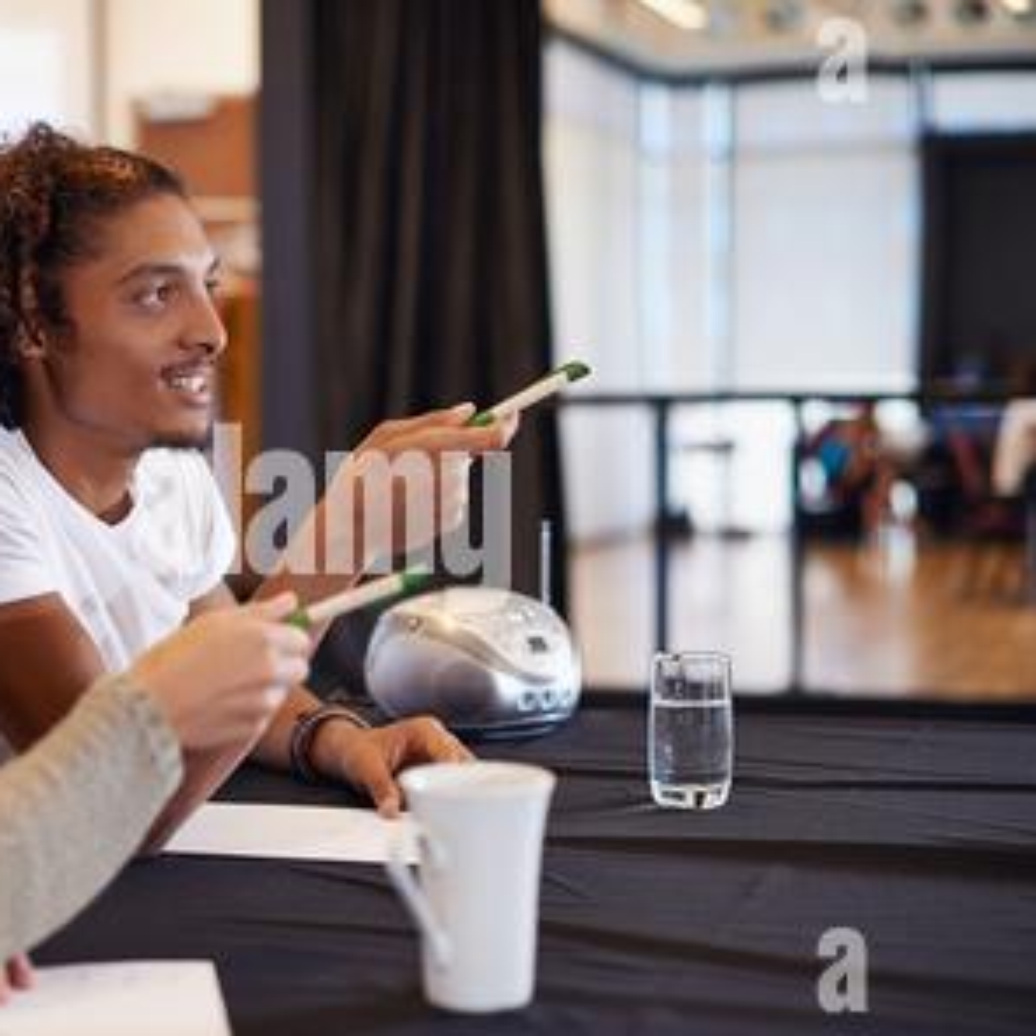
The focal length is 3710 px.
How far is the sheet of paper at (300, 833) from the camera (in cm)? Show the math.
Edges: (183, 827), (397, 838)
Real span ~ 13.5 cm
Apparent span = sqrt((397 - 183)**2 + (838 - 827)**2) = 214 px
Distance = focal length * real span / apparent span = 3710 * 13.5 / 214 = 234.0 cm
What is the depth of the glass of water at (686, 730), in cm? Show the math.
Edges: (690, 651), (690, 810)
Real span ~ 10.3 cm
Apparent span = 810 - 651 = 159 px
Distance = focal length * real span / apparent span = 3710 * 10.3 / 159 = 240.3 cm
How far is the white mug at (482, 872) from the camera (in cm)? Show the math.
Edges: (477, 761), (452, 1012)
Real span ~ 13.2 cm
Apparent span = sqrt((477 - 452)**2 + (1012 - 761)**2) = 252 px
Distance = focal length * real span / apparent span = 3710 * 13.2 / 252 = 194.3 cm
